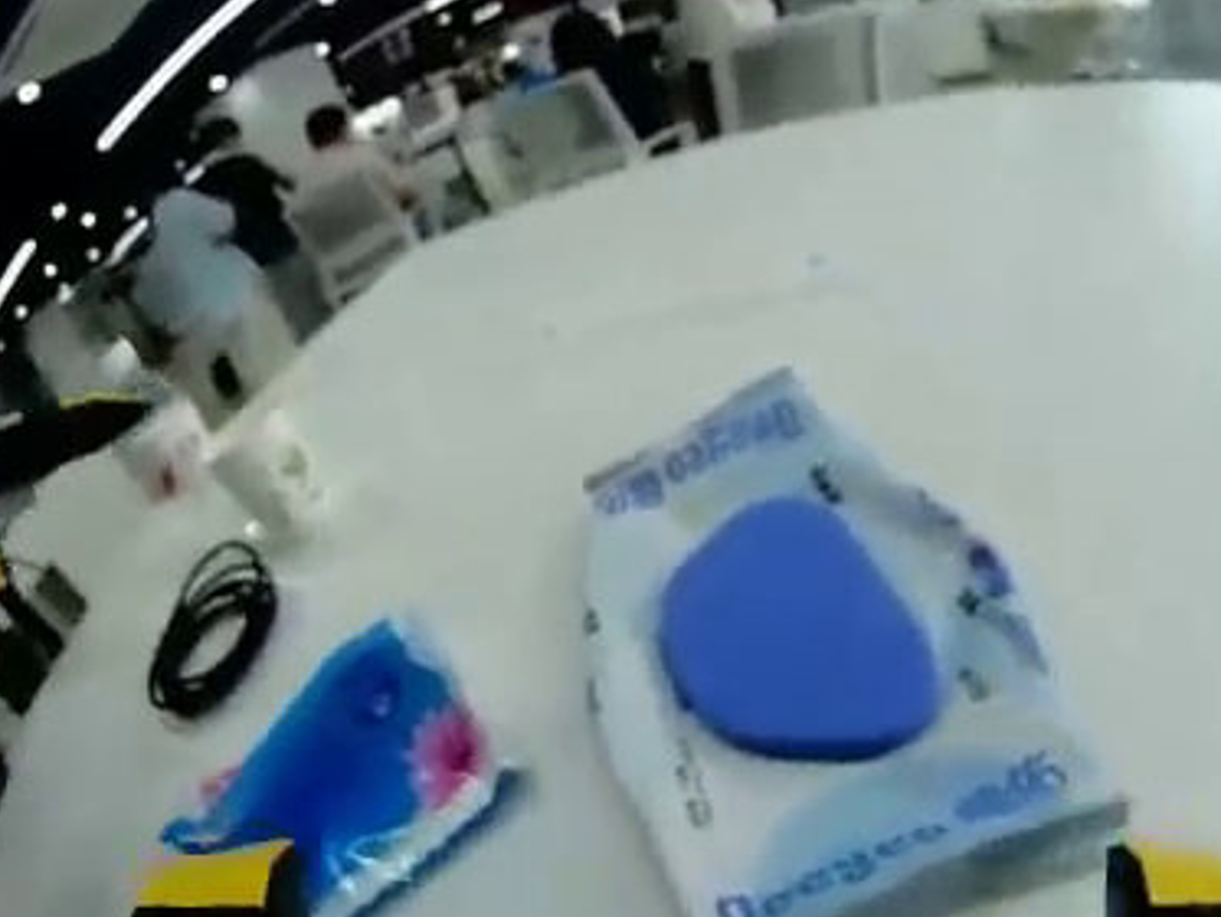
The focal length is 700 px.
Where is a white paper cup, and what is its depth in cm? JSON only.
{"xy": [273, 473], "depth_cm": 36.2}
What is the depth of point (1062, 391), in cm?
25.9
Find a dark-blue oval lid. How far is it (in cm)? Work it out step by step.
Location: (813, 659)
Opposite edges: (699, 717), (887, 580)
Size in pixels = sqrt((887 - 699)^2 + (717 - 580)^2) = 233 px
Real size: about 7.1 cm
Distance = focal length * real size / size in pixels = 700 * 7.1 / 233 = 21.3 cm
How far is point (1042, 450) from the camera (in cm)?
24.0
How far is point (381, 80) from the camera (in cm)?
252.9
